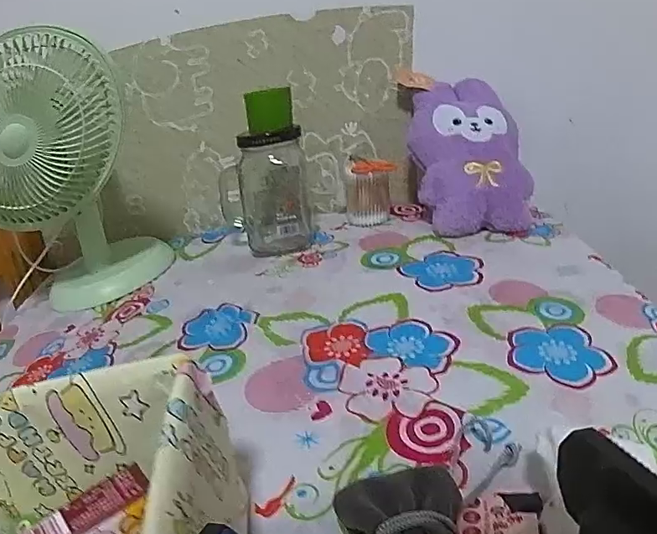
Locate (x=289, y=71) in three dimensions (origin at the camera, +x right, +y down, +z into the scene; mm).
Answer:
(-61, -262, 657)

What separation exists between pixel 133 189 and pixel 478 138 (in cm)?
46.8

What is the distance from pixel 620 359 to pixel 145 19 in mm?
683

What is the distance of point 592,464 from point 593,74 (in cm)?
73.9

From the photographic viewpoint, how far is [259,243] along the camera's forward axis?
1.924 feet

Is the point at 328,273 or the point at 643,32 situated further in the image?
the point at 643,32

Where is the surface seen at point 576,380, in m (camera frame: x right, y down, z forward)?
(0.169, 0.074, 0.316)

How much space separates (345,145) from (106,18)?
392 millimetres

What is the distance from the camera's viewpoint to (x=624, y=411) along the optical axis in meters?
0.279

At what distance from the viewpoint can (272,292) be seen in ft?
1.651

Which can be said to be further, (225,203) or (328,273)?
(225,203)

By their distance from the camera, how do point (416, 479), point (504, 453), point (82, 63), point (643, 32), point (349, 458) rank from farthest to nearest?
point (643, 32)
point (82, 63)
point (349, 458)
point (504, 453)
point (416, 479)

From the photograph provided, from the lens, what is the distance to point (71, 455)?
0.229 metres

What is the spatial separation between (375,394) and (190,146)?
490 millimetres

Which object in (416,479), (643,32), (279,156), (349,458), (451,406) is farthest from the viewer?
(643,32)

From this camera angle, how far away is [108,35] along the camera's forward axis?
0.618m

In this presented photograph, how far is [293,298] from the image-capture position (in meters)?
0.485

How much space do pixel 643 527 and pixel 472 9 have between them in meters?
0.702

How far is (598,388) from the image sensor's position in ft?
0.999

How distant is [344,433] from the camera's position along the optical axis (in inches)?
11.93

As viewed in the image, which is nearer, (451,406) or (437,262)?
(451,406)

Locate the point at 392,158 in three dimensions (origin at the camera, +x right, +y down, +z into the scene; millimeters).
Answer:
(83, -152, 706)

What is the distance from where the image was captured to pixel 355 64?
655mm
